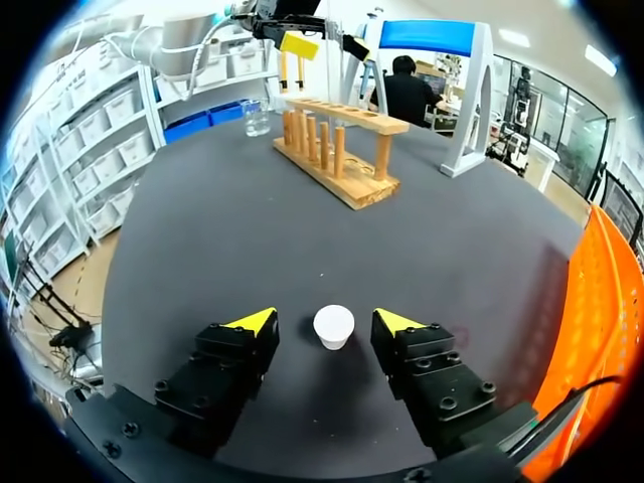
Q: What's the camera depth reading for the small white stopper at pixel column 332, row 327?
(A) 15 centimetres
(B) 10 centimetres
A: B
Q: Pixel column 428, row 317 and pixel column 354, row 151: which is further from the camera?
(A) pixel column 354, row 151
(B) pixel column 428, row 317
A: A
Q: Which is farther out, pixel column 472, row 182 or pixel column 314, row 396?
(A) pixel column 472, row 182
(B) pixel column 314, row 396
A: A
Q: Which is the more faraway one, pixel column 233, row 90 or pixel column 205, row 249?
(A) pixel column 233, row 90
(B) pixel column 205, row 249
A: A
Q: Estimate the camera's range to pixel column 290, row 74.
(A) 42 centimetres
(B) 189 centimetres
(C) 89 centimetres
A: B
